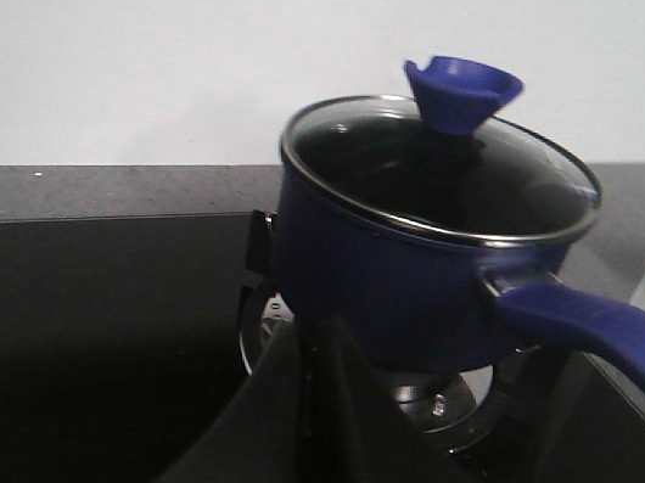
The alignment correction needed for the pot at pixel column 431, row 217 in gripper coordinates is 53 mm to the right and 26 mm down.
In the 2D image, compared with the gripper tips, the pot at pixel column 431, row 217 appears higher.
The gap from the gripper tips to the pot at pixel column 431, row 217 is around 151 mm.
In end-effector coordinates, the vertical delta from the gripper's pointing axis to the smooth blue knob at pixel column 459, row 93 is 20 mm up.
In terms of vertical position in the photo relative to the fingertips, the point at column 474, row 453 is further down.
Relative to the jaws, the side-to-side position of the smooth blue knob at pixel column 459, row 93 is 70 mm to the right.
